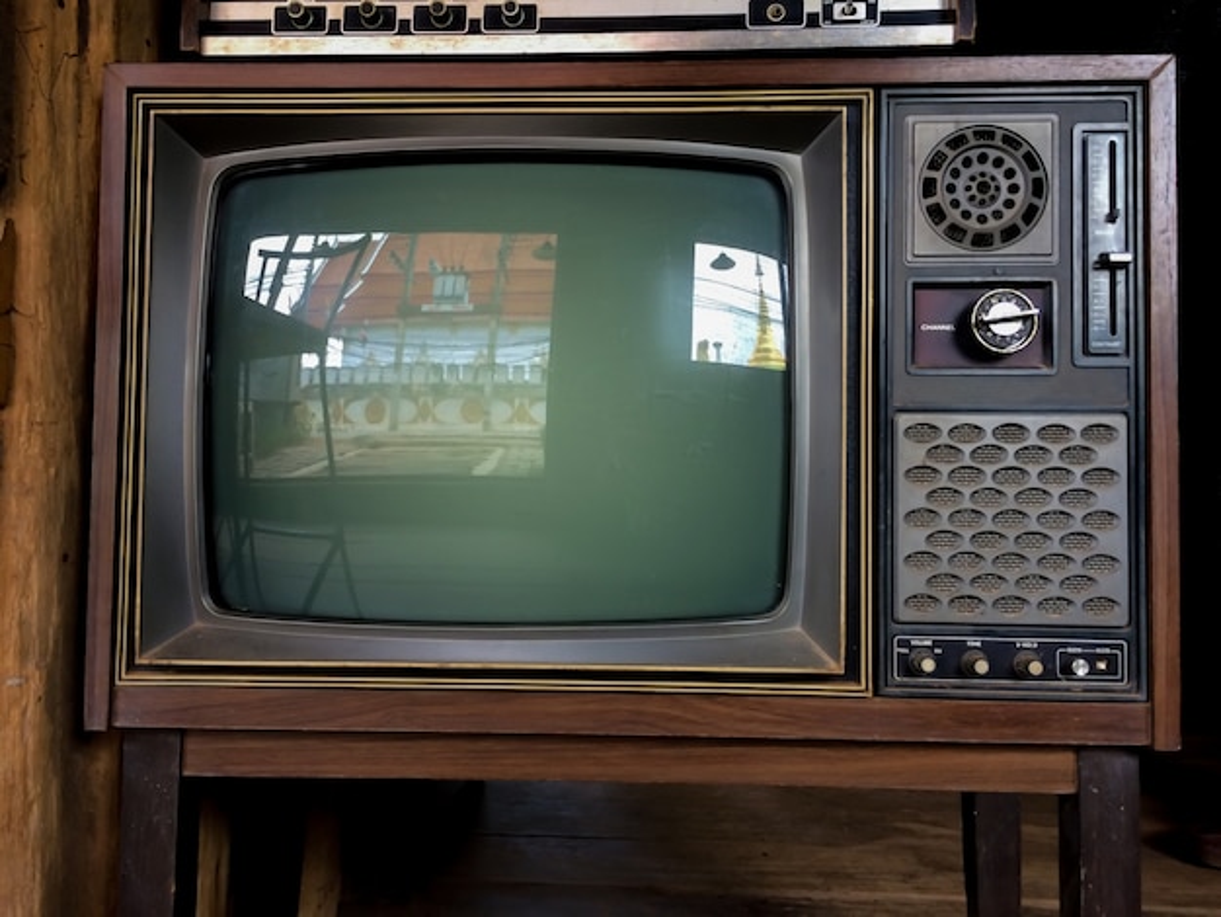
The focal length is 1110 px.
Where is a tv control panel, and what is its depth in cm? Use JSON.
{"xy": [1013, 393], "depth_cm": 69.3}
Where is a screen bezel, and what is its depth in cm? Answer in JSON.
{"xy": [494, 125], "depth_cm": 72.0}
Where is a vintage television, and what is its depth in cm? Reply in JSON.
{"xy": [640, 400], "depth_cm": 72.3}
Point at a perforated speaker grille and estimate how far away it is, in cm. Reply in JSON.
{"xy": [1011, 519], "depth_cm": 69.0}
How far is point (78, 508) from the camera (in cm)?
72.4
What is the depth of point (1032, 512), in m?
0.69
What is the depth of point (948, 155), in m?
0.70
